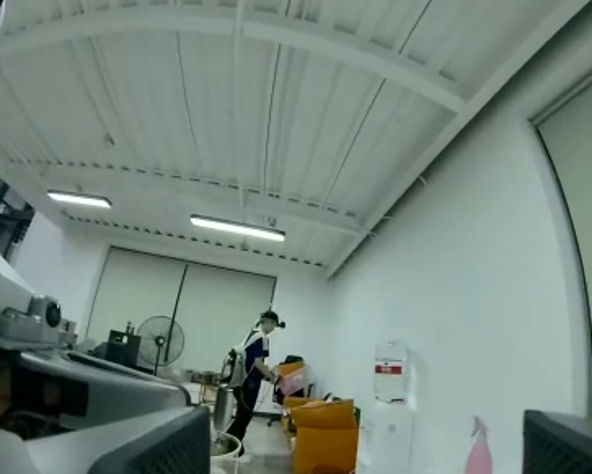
In this image, the depth of the spot at <410, 121> is roughly 1.72 m.
Seen from the camera, the spot at <488, 311> lies at a depth of 0.91 m.
Relative to the camera, the spot at <392, 416> sits at a depth of 1.16 m.
The direct distance between the spot at <242, 256> and the spot at <380, 74> works out to 4.07 m.
